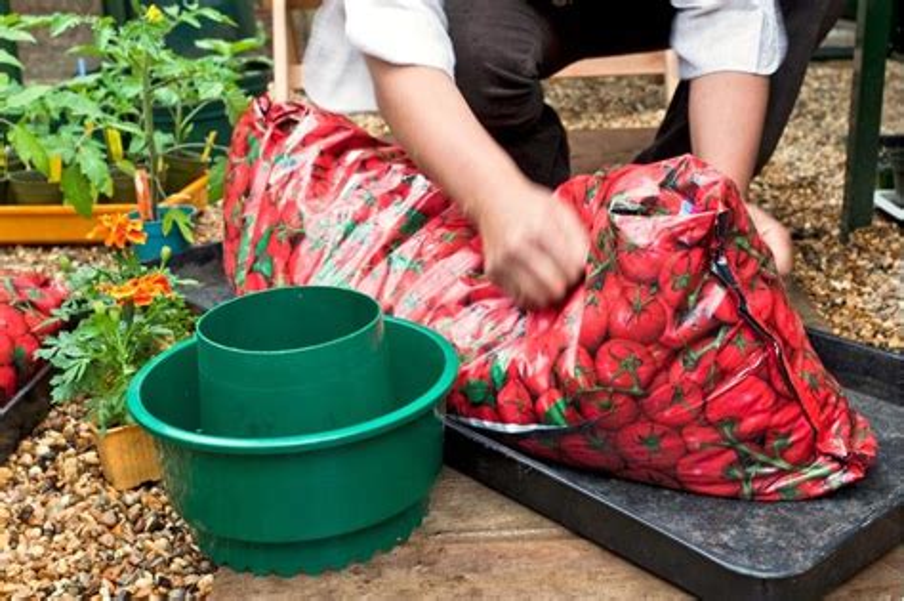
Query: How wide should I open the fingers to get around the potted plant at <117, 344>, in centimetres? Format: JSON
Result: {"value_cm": 14.4}
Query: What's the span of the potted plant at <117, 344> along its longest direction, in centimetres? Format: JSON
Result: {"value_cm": 27.2}
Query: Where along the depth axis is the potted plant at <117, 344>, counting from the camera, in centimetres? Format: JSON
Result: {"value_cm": 179.5}
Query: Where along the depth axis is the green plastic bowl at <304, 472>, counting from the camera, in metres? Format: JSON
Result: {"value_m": 1.506}
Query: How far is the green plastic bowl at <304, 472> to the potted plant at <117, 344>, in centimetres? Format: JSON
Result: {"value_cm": 37.2}
